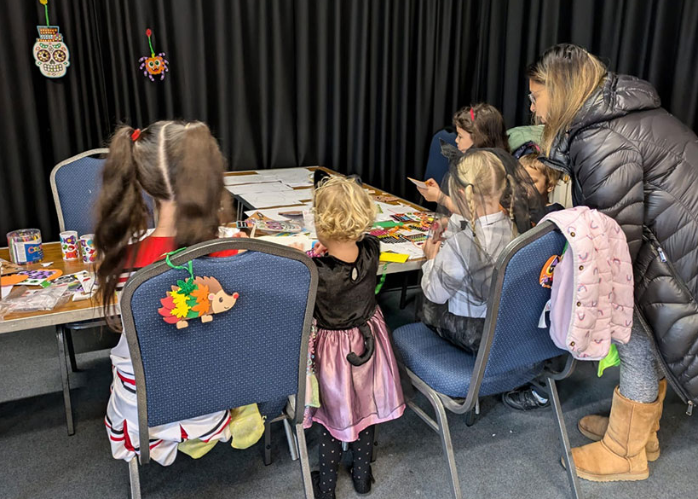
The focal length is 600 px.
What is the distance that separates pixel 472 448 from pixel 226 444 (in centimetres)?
87

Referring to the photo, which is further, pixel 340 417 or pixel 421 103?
pixel 421 103

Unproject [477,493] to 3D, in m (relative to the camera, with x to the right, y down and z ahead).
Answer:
(0.41, 0.77, 1.90)

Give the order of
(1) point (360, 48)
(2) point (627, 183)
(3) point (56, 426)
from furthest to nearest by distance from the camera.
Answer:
(1) point (360, 48) > (3) point (56, 426) > (2) point (627, 183)

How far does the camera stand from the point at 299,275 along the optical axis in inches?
54.6

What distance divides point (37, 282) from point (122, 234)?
1.72 feet

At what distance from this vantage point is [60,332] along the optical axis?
83.6 inches

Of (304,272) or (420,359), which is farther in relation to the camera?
(420,359)

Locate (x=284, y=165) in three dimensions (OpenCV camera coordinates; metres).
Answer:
(-0.39, -0.50, 3.59)

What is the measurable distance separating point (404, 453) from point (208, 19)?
2457 mm

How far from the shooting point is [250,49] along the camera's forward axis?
11.0 ft

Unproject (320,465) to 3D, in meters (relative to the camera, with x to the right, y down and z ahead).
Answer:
(-0.09, 0.66, 1.84)

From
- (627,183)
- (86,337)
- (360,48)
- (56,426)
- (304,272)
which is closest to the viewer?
(304,272)

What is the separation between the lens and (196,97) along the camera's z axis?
3297mm

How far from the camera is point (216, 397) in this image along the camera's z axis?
145 cm

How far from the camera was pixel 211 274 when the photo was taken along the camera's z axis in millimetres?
1277

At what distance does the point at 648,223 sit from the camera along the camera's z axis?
1796mm

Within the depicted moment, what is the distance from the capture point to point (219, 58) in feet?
10.7

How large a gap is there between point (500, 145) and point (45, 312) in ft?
6.54

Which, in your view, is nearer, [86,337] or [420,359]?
[420,359]

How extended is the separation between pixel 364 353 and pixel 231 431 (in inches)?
17.1

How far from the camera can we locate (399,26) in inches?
143

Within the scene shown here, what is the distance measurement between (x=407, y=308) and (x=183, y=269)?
2263 mm
